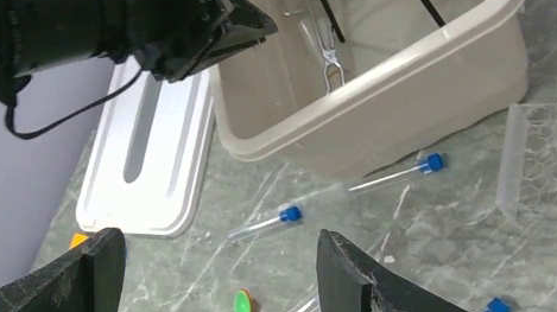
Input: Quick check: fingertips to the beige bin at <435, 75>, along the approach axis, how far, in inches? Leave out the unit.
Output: 6.8
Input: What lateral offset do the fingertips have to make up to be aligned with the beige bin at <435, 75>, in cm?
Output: 12.5 to the right
